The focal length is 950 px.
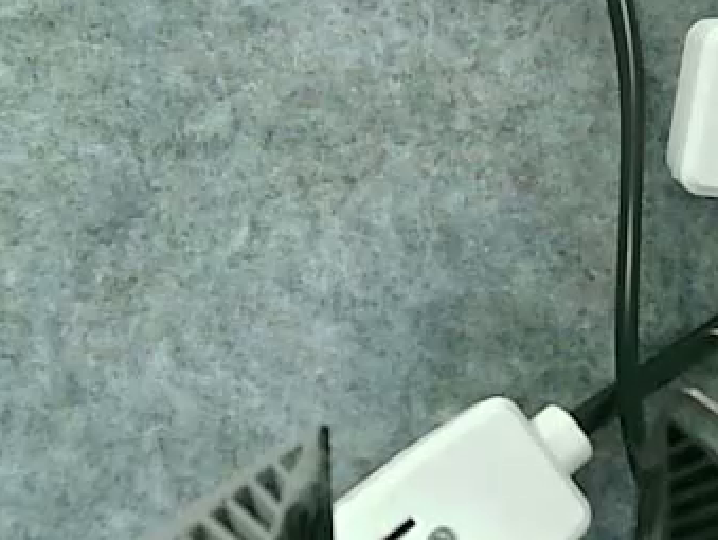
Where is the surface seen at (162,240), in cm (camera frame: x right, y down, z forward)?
(-3.7, -0.5, 18.2)

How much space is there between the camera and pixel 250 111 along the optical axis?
0.605ft

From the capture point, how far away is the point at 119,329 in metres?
0.180

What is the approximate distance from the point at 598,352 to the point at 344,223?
0.053 metres

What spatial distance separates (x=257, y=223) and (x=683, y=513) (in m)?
0.100

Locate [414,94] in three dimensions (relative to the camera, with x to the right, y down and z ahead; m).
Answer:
(0.011, -0.034, 0.184)

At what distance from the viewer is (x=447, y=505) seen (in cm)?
15.2

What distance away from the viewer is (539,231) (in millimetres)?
179

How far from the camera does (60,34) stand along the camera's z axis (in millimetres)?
188

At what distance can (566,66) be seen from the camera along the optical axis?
0.183 metres

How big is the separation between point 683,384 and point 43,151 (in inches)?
5.00

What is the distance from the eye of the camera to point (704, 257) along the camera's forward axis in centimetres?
17.6

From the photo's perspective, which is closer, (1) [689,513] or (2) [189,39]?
(1) [689,513]

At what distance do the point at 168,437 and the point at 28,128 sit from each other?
0.064 meters

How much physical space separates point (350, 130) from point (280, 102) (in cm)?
1.4

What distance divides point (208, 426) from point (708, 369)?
9.3 centimetres

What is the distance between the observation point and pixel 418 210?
180 millimetres

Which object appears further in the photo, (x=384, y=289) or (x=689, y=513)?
(x=384, y=289)

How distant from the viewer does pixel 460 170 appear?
18.1cm

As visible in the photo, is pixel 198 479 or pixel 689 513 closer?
pixel 689 513

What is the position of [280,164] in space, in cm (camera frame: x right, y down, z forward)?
(-1.5, -2.0, 18.3)
